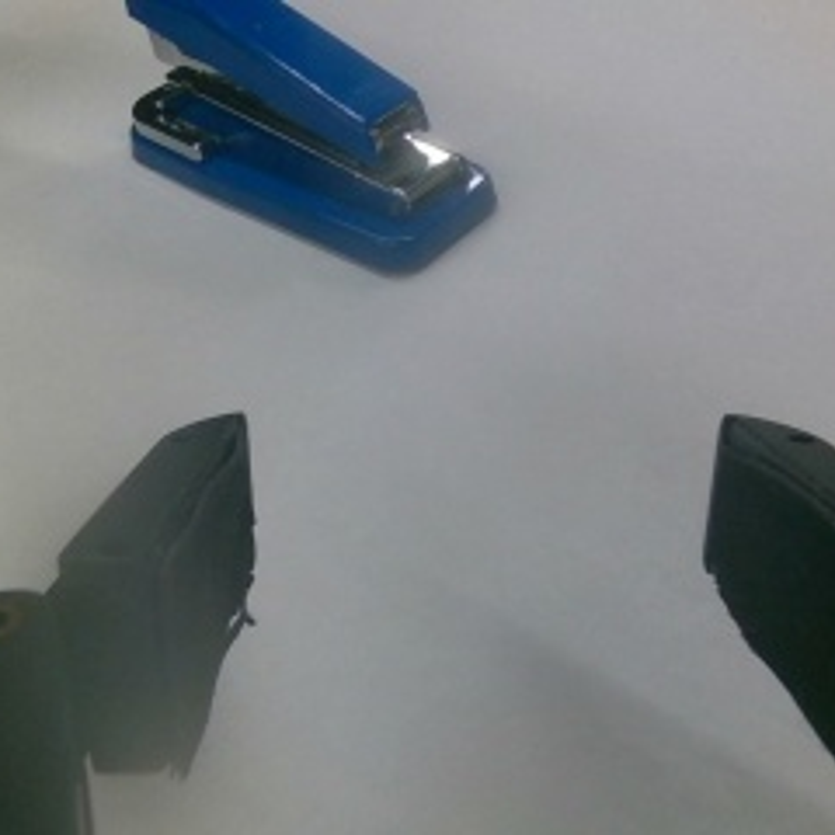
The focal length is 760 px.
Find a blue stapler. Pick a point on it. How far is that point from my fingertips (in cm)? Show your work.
Where the fingertips would meet: at (472, 460), depth ≈ 11.2 cm
Blue stapler: at (283, 123), depth ≈ 23.1 cm
Ahead = object depth − fingertip depth = 23.1 − 11.2 = 11.9 cm
Right of the fingertips ≈ -4.8 cm
Down from the fingertips ≈ -9.6 cm
Distance = √(ahead² + right² + down²) = √(11.9² + (-4.8)² + (-9.6)²) = 16.0 cm
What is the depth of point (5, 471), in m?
0.181
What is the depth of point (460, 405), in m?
0.184
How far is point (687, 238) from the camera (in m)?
0.218
